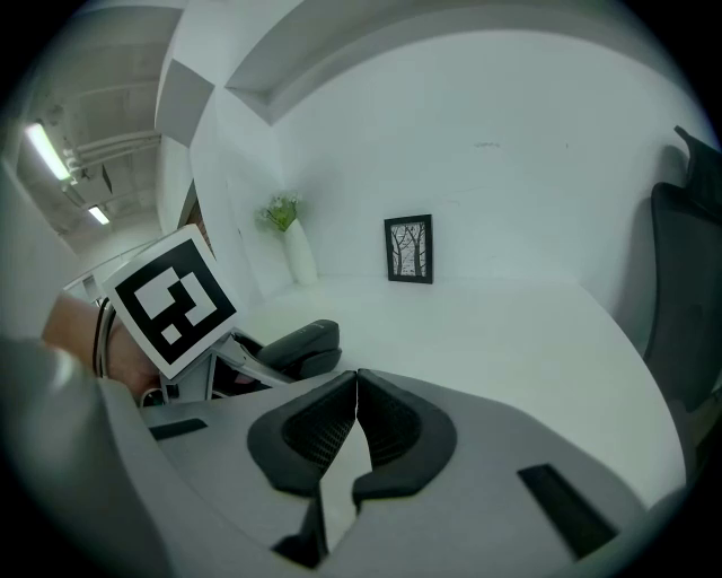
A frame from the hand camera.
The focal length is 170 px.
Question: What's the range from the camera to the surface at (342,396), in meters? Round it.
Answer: Approximately 0.08 m

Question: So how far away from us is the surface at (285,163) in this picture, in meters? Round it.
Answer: Approximately 0.45 m

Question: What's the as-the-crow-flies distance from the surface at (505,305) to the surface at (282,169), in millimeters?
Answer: Approximately 699 mm

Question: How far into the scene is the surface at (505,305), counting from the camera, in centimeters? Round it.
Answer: Approximately 25 cm

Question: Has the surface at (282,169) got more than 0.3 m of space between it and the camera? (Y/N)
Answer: Y

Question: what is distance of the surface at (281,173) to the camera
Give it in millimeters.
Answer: Approximately 476 mm

